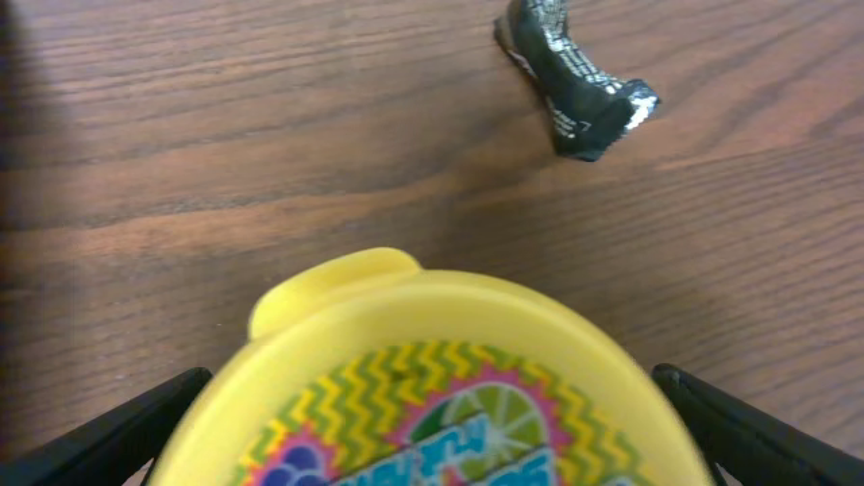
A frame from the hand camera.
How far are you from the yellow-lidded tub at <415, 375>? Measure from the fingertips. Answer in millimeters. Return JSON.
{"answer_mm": 30}
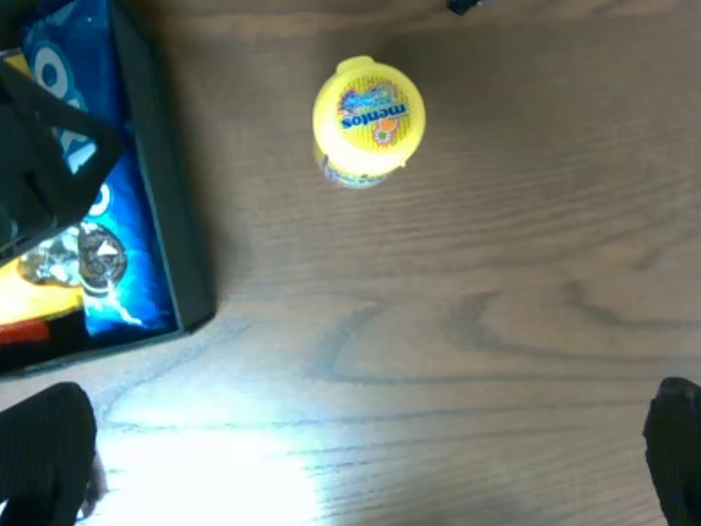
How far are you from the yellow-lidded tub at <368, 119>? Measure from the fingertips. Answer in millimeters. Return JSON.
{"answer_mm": 205}
